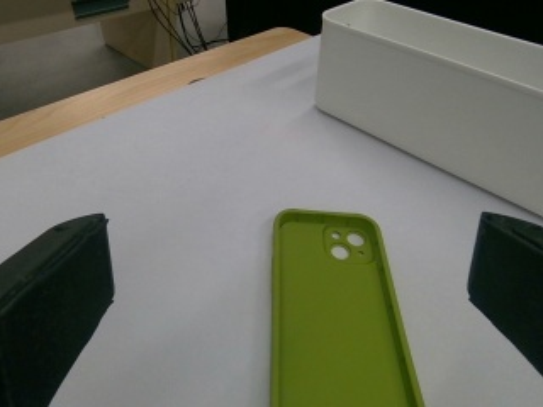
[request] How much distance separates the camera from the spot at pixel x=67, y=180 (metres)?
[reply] 0.290
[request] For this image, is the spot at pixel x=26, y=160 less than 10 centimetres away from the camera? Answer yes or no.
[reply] No.
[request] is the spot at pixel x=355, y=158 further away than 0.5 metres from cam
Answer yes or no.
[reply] No.
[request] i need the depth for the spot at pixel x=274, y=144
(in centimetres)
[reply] 34.9
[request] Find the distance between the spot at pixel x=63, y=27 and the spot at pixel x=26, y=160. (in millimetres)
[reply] 1206
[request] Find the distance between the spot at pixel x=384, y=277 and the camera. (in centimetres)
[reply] 24.2
